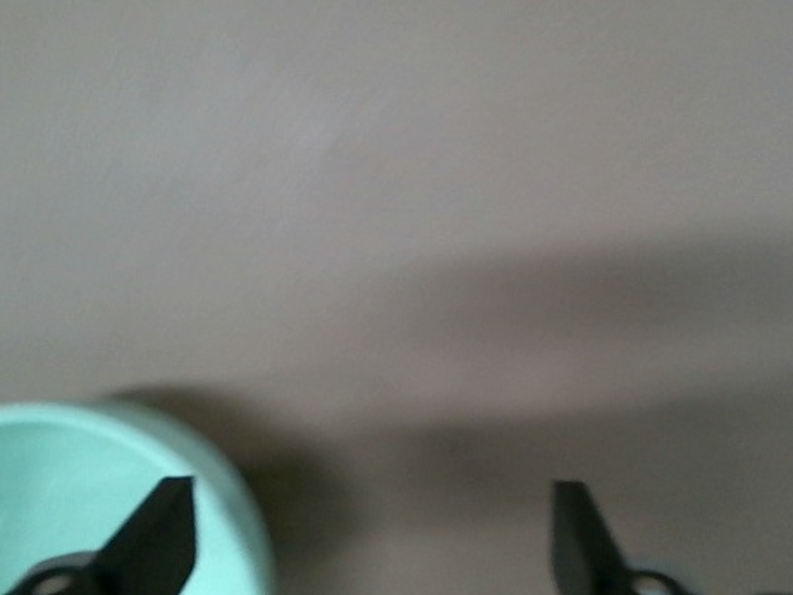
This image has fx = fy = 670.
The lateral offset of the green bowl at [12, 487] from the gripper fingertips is 135mm left.
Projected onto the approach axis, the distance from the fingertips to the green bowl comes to 69mm.
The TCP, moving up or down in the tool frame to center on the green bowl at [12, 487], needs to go 29mm down.
